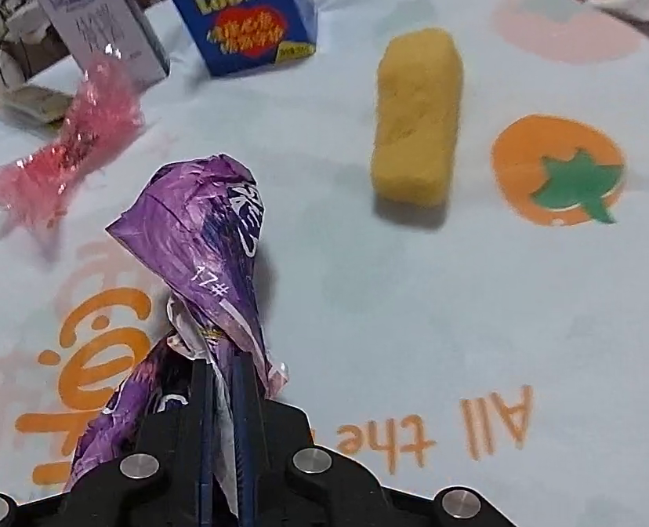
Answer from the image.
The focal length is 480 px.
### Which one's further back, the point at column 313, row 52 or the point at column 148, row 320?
The point at column 313, row 52

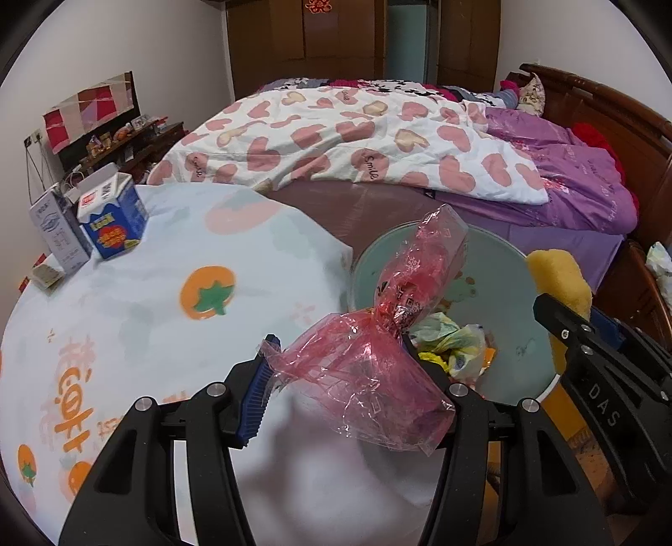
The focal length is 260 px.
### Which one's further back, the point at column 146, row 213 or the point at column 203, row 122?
The point at column 203, row 122

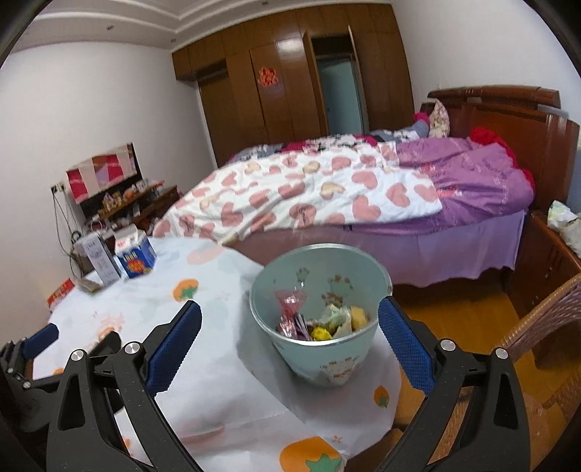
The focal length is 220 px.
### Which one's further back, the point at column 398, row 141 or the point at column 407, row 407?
The point at column 398, row 141

